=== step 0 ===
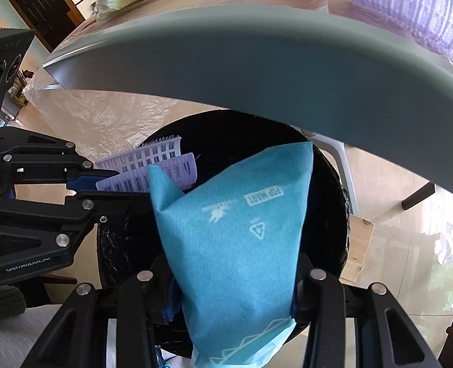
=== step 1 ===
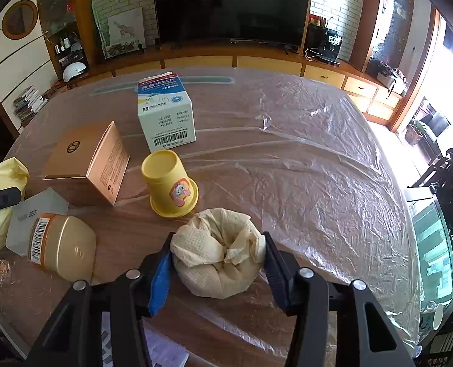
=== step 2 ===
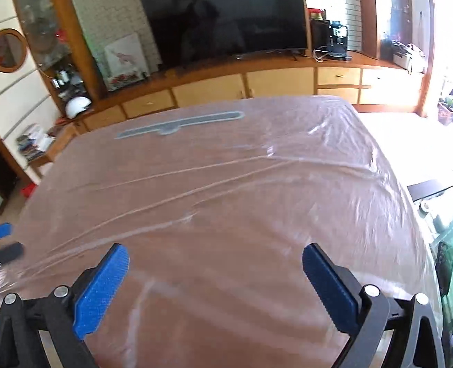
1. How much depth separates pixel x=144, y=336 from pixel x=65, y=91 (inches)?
around 59.2in
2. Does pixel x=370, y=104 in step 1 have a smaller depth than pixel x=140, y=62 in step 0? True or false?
false
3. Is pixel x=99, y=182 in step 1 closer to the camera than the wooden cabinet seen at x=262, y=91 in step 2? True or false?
true
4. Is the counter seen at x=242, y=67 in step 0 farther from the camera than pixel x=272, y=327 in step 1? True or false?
false
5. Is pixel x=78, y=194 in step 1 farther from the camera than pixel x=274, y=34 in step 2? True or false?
false
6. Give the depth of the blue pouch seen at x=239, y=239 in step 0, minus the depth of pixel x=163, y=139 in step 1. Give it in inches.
-3.7in
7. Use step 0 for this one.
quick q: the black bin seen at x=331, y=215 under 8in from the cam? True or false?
true
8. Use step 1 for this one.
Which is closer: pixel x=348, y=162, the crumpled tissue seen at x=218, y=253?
the crumpled tissue seen at x=218, y=253
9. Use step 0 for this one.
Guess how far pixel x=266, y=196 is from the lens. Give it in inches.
around 2.9in
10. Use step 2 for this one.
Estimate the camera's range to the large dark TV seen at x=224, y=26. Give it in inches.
around 52.6in
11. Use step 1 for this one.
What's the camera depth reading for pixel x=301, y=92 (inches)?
around 10.0in
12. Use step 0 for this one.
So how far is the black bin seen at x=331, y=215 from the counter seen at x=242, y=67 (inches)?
around 5.2in
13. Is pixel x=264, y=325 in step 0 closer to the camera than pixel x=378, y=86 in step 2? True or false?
true
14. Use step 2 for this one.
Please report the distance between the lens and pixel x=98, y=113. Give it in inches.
around 63.7in
